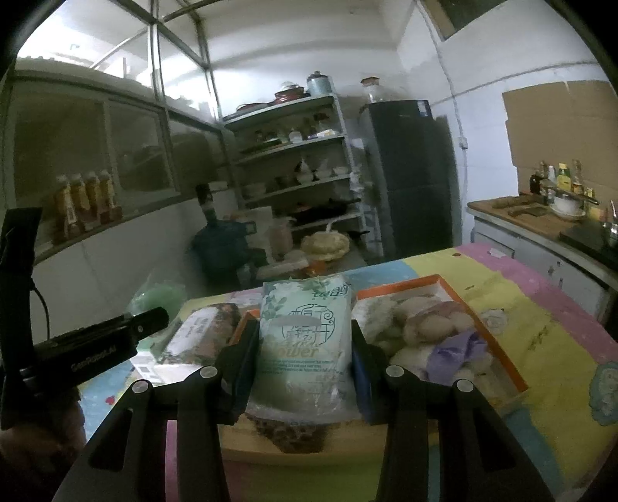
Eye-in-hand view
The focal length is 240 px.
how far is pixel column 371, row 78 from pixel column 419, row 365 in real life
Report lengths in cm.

236.2 cm

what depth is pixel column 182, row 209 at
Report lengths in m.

1.025 m

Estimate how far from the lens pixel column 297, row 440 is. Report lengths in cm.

15.0 cm

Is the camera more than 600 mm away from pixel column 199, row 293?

yes

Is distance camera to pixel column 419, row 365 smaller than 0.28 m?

yes

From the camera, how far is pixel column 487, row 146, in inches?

45.3 in

